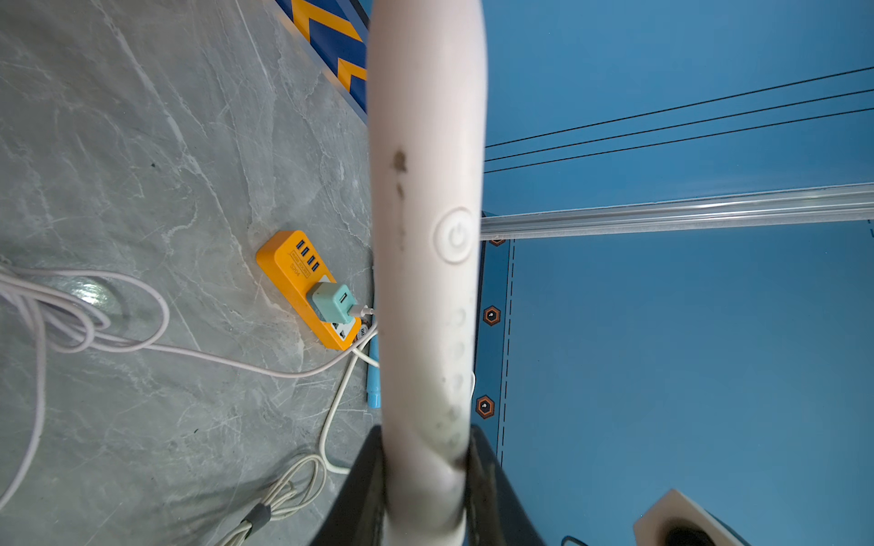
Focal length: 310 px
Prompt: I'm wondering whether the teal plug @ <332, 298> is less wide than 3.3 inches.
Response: yes

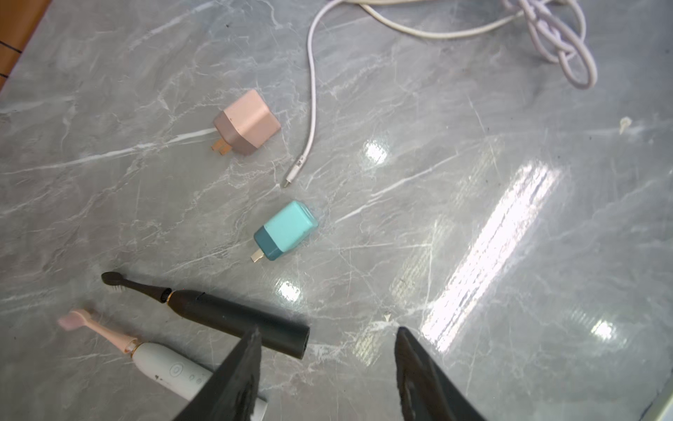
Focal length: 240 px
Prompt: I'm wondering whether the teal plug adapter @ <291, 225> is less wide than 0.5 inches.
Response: no

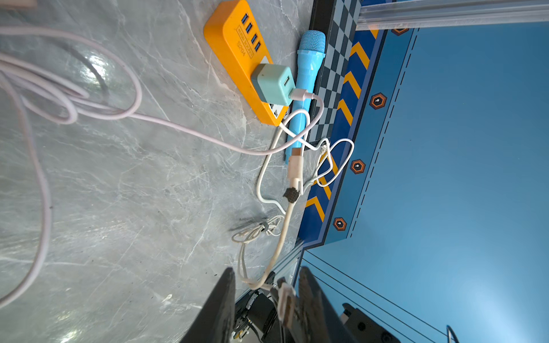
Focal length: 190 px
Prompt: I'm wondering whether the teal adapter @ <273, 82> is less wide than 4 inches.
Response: yes

